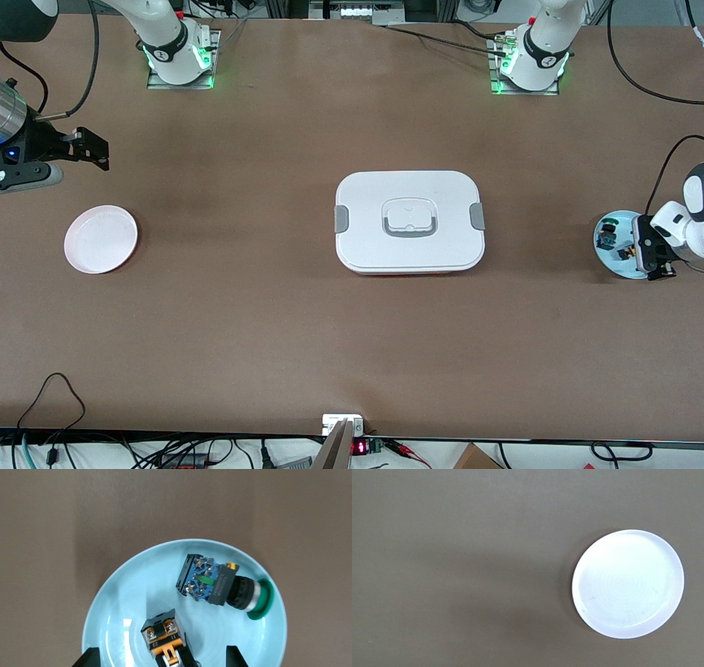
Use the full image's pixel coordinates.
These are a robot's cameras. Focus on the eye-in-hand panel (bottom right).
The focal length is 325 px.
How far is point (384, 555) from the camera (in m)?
0.541
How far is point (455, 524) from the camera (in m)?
0.531
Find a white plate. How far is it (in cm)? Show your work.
Location: (629, 583)
Endpoints: (572, 584), (684, 584)
Span in pixels = 684 - 572 = 112 px
Physical span ~ 18.8 cm
Depth = focal length * physical span / span in pixels = 325 * 18.8 / 112 = 54.6 cm
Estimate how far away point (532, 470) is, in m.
0.514
